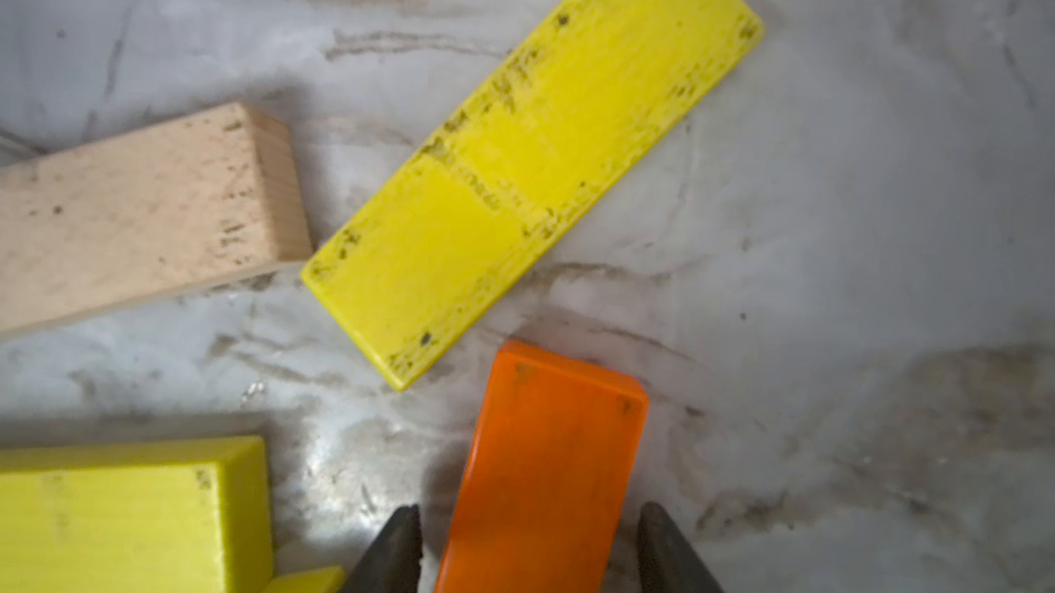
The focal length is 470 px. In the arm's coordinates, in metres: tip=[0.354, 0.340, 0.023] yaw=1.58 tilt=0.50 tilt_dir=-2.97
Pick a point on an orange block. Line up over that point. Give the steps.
Orange block: pixel (552, 429)
Spot straight below the gripper: (533, 532)
Gap right in the picture ~ 0.004 m
Gap up in the picture ~ 0.023 m
Picture right, in the arm's axes = (cos(yaw), sin(yaw)) = (cos(1.58), sin(1.58)) = (-0.009, 1.000)
Picture up, in the arm's axes = (-sin(yaw), cos(yaw)) = (-1.000, -0.009)
Move = gap right * picture right + gap up * picture up = 0.004 * (-0.009, 1.000) + 0.023 * (-1.000, -0.009) = (-0.023, 0.004) m
Goal = tip + move = (0.354, 0.340) + (-0.023, 0.004) = (0.331, 0.344) m
Length of the move = sqrt((-0.023)**2 + 0.004**2) = 0.023 m
Lined up already (within 0.02 m)? 0.023 >= 0.02, so no
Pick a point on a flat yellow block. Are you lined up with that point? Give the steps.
Flat yellow block: pixel (529, 151)
Spot straight below the gripper: (533, 532)
Gap right in the picture ~ 0.001 m
Gap up in the picture ~ 0.069 m
Picture right, in the arm's axes = (cos(yaw), sin(yaw)) = (cos(1.58), sin(1.58)) = (-0.009, 1.000)
Picture up, in the arm's axes = (-sin(yaw), cos(yaw)) = (-1.000, -0.009)
Move = gap right * picture right + gap up * picture up = 0.001 * (-0.009, 1.000) + 0.069 * (-1.000, -0.009) = (-0.069, 0.000) m
Goal = tip + move = (0.354, 0.340) + (-0.069, 0.000) = (0.285, 0.340) m
Length of the move = sqrt((-0.069)**2 + 0.000**2) = 0.069 m
Lined up (within 0.02 m)? 0.069 >= 0.02, so no
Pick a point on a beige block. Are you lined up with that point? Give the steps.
Beige block: pixel (84, 225)
Spot straight below the gripper: (533, 532)
Gap right in the picture ~ -0.085 m
Gap up in the picture ~ 0.057 m
Picture right, in the arm's axes = (cos(yaw), sin(yaw)) = (cos(1.58), sin(1.58)) = (-0.009, 1.000)
Picture up, in the arm's axes = (-sin(yaw), cos(yaw)) = (-1.000, -0.009)
Move = gap right * picture right + gap up * picture up = -0.085 * (-0.009, 1.000) + 0.057 * (-1.000, -0.009) = (-0.056, -0.086) m
Goal = tip + move = (0.354, 0.340) + (-0.056, -0.086) = (0.298, 0.254) m
Length of the move = sqrt((-0.056)**2 + (-0.086)**2) = 0.103 m
Lined up (within 0.02 m)? 0.103 >= 0.02, so no
